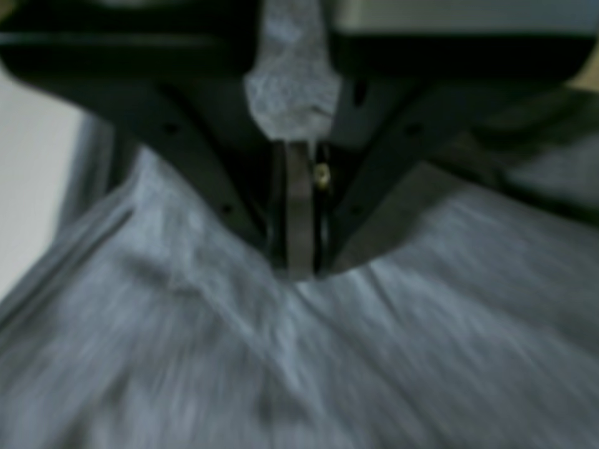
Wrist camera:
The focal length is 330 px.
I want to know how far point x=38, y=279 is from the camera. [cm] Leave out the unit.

15.7

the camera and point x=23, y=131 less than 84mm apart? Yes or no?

no

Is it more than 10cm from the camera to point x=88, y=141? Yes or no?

yes

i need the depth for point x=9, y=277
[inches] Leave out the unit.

6.4

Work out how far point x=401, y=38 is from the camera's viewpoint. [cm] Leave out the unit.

3.6

